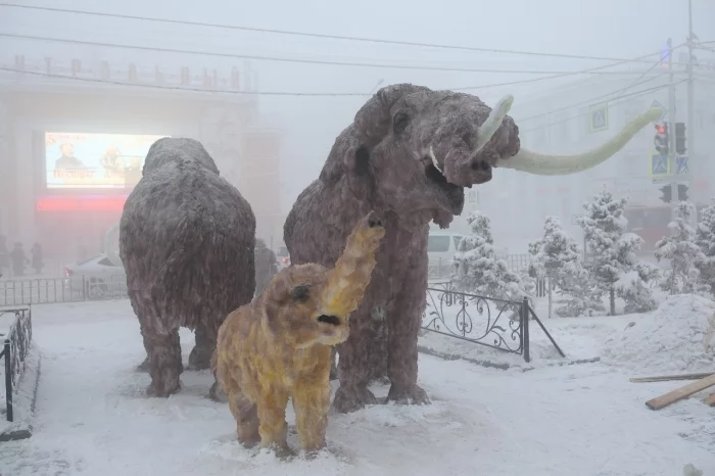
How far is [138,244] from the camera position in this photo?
12.2ft

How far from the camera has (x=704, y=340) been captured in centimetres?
484

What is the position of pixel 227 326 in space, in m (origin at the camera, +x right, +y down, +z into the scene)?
(-0.64, 0.44, 2.90)

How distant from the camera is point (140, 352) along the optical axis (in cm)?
561

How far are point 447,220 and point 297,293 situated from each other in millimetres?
944

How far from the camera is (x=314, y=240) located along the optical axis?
3.51 metres

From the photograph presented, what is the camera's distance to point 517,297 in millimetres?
7762

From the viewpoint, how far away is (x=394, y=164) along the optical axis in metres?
2.92

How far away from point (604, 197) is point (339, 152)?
6.64 metres

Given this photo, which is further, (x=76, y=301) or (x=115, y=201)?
(x=115, y=201)

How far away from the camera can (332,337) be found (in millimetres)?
2406

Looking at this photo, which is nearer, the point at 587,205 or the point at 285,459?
the point at 285,459

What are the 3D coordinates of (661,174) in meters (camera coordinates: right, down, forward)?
(4.96, -1.04, 9.59)

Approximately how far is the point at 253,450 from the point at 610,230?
7248 millimetres

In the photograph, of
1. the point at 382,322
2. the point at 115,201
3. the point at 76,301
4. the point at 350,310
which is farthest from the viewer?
the point at 115,201

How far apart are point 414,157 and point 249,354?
120 cm

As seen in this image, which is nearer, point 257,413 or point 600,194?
point 257,413

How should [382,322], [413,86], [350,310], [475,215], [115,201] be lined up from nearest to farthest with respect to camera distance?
[350,310], [413,86], [382,322], [475,215], [115,201]

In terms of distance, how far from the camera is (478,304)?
6562 mm

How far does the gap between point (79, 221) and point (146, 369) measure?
561 inches

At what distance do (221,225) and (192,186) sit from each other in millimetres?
364

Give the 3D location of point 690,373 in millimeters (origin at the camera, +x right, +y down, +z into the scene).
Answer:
(2508, 1018, 4414)

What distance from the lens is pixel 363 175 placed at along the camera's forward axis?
3047mm
